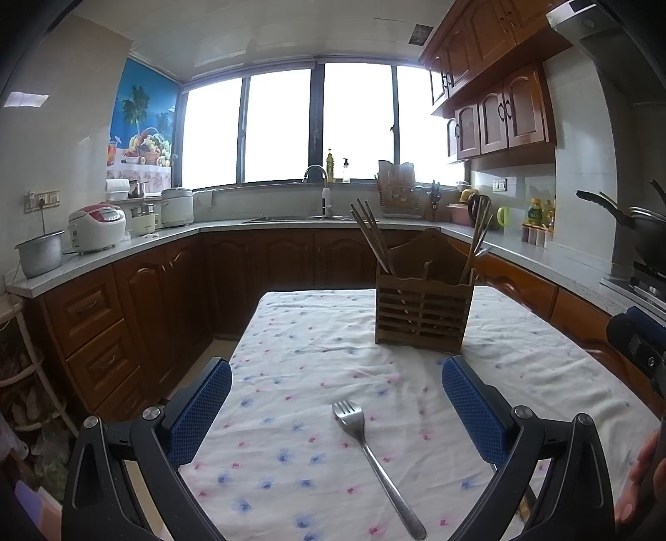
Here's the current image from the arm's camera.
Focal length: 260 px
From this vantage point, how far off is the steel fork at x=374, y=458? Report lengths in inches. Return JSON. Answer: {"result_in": 8.4}
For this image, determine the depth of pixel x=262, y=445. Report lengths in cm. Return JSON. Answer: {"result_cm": 23.1}
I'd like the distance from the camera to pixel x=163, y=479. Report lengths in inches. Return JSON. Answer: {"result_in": 1.7}
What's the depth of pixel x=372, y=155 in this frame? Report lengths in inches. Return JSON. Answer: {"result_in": 69.9}
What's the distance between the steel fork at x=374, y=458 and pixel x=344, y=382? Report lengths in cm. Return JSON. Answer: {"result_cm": 13.5}
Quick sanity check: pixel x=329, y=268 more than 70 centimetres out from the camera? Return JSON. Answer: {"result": true}
